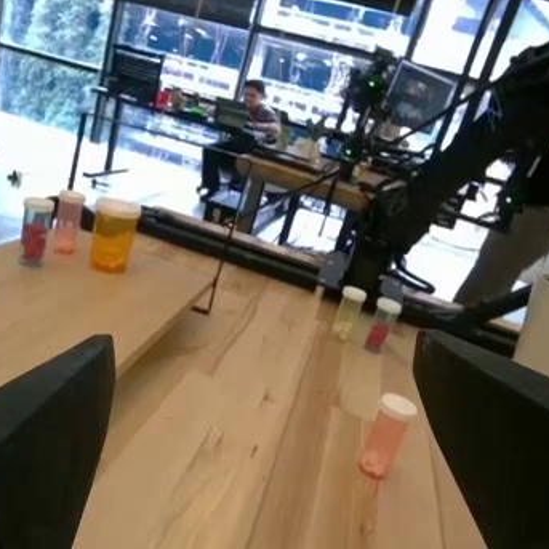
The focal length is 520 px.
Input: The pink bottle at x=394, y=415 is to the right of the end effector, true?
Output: Yes.
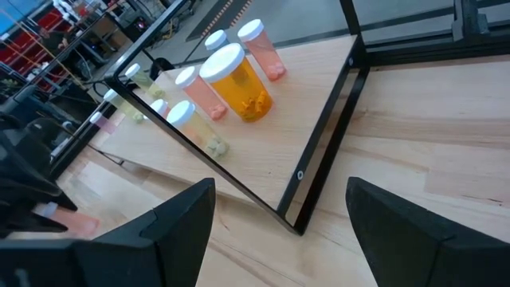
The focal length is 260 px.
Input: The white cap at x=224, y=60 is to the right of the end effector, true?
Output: No.
